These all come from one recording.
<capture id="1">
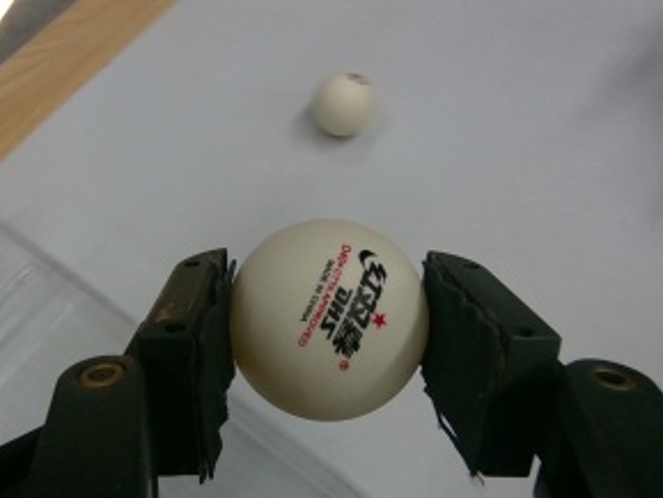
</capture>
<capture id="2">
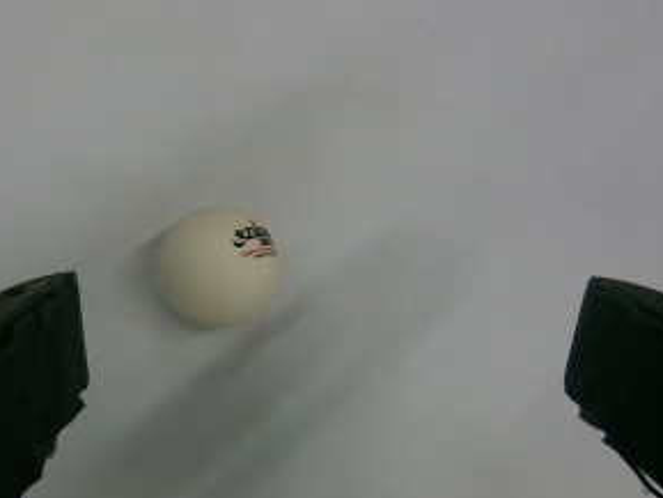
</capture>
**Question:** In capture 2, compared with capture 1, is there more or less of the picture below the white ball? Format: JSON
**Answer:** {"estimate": "less"}

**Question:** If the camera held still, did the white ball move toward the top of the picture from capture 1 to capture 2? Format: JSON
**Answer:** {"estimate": "no"}

